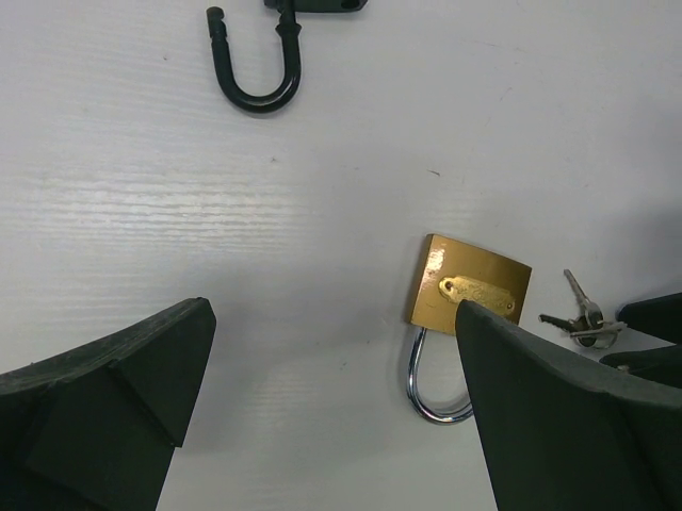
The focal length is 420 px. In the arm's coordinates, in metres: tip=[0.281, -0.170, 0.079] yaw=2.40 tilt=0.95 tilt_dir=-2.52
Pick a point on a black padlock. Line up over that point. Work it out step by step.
Black padlock: at (275, 100)
Where the gripper would land: (300, 294)
Error right in the picture ≈ -0.016 m
Error up in the picture ≈ 0.096 m
Picture right, in the arm's axes = (cos(yaw), sin(yaw)) = (cos(2.40), sin(2.40)) = (-0.737, 0.675)
Picture up, in the arm's axes = (-sin(yaw), cos(yaw)) = (-0.675, -0.737)
Move = error right × picture right + error up × picture up = -0.016 × (-0.737, 0.675) + 0.096 × (-0.675, -0.737) = (-0.053, -0.082) m
Goal = tip + move = (0.281, -0.170) + (-0.053, -0.082) = (0.228, -0.252) m
Distance to move = √((-0.053)² + (-0.082)²) = 0.098 m
Lined up already (within 0.02 m)? 0.098 ≥ 0.02, so no
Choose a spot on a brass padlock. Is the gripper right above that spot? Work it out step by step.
Brass padlock: at (455, 272)
Where the gripper would land: (300, 294)
Error right in the picture ≈ 0.081 m
Error up in the picture ≈ 0.013 m
Picture right, in the arm's axes = (cos(yaw), sin(yaw)) = (cos(2.40), sin(2.40)) = (-0.737, 0.675)
Picture up, in the arm's axes = (-sin(yaw), cos(yaw)) = (-0.675, -0.737)
Move = error right × picture right + error up × picture up = 0.081 × (-0.737, 0.675) + 0.013 × (-0.675, -0.737) = (-0.068, 0.045) m
Goal = tip + move = (0.281, -0.170) + (-0.068, 0.045) = (0.213, -0.125) m
Distance to move = √((-0.068)² + 0.045²) = 0.082 m
Lined up (within 0.02 m)? 0.082 ≥ 0.02, so no
